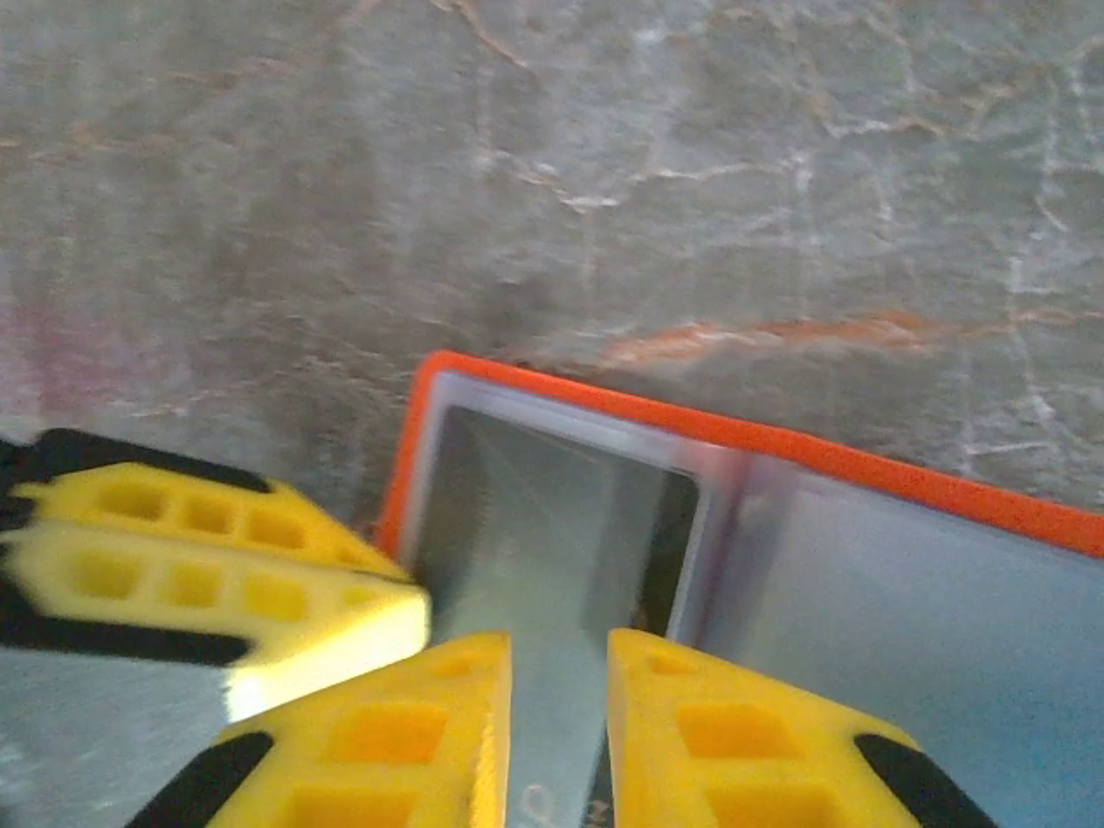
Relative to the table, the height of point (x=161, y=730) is 6 centimeters.
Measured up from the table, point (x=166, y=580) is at 5 centimeters.
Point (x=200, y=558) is 5 centimeters above the table.
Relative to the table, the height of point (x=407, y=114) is 0 centimeters.
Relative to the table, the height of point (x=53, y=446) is 5 centimeters.
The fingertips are 3 centimeters off the table.
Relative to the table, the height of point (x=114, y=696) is 6 centimeters.
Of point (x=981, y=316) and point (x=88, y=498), point (x=88, y=498) is higher.
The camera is 12 centimeters above the table.
